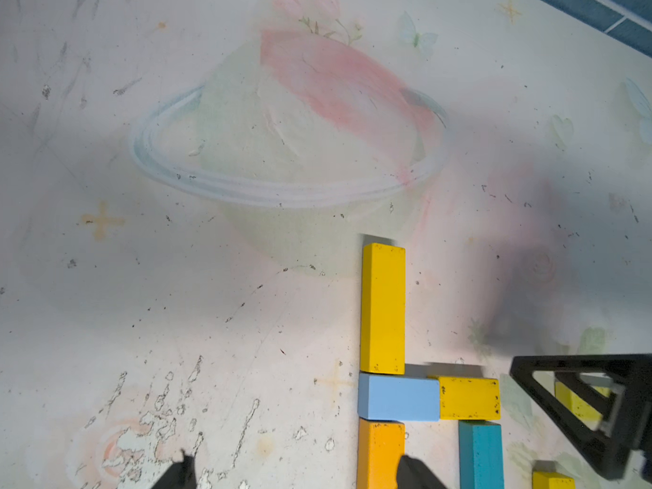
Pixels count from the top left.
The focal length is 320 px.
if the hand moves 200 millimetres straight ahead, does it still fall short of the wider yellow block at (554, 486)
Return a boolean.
False
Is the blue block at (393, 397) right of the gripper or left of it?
Right
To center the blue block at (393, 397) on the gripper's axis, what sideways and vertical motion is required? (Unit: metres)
0.068 metres right / 0.082 metres down
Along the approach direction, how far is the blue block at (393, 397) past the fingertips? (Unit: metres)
About 0.104 metres
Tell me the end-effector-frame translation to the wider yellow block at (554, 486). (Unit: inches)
8.3 inches right / 6.6 inches down / 3.9 inches forward
